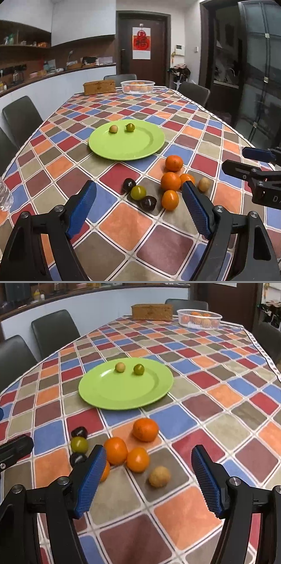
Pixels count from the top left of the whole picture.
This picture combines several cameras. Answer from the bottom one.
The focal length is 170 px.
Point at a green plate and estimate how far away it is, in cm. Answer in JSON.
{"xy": [102, 396], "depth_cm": 35.7}
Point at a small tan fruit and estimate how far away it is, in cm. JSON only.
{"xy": [120, 367], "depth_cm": 42.9}
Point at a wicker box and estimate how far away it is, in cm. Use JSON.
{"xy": [151, 312], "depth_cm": 93.8}
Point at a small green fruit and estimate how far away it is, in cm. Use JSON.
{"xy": [139, 369], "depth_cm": 41.4}
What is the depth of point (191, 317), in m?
0.78
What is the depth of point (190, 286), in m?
1.68
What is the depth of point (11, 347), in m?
0.68
